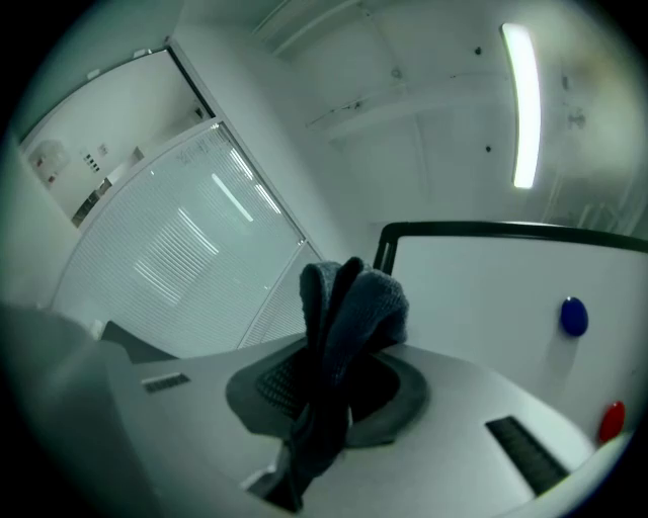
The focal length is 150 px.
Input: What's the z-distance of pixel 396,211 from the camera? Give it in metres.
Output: 2.315 m
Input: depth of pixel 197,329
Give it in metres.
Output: 0.774 m
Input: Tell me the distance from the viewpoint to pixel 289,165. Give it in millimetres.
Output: 1288 mm
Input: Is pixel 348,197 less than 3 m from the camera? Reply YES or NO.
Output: YES
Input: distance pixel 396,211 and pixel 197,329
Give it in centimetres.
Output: 277.5 cm
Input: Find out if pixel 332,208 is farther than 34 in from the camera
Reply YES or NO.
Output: YES
